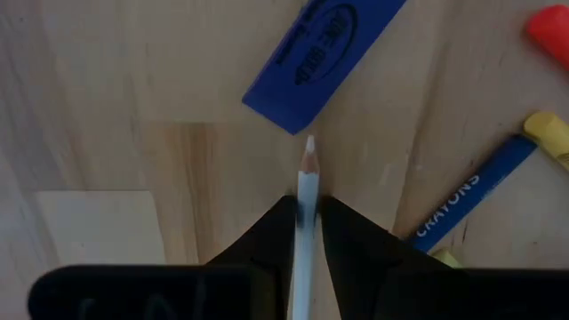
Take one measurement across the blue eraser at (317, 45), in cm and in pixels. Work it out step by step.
Actual size ≈ 2.1 cm
Opposite edges: (292, 26), (350, 71)
Size in pixels = √((350 - 292)² + (71 - 26)²) = 73 px
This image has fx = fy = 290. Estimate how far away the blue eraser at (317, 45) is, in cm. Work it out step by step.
Distance from the camera = focal length · actual size / size in pixels = 290 · 2.1 / 73 = 8.3 cm
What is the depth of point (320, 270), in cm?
12.2
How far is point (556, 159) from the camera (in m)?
0.10
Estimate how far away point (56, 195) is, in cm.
9.9
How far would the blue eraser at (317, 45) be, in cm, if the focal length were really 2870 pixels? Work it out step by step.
Distance from the camera = focal length · actual size / size in pixels = 2870 · 2.1 / 73 = 82.6 cm
